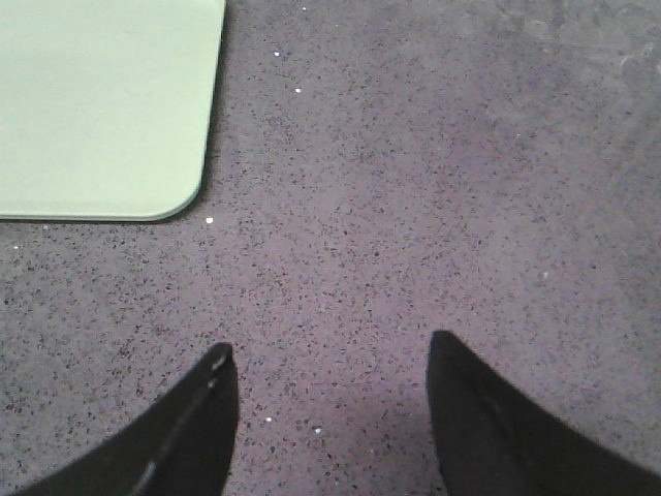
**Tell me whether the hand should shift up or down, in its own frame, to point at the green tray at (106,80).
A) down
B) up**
B

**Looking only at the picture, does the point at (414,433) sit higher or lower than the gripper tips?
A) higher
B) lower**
B

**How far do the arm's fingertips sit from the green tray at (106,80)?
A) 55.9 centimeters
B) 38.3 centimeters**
B

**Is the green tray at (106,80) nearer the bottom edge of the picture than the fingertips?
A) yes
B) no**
B

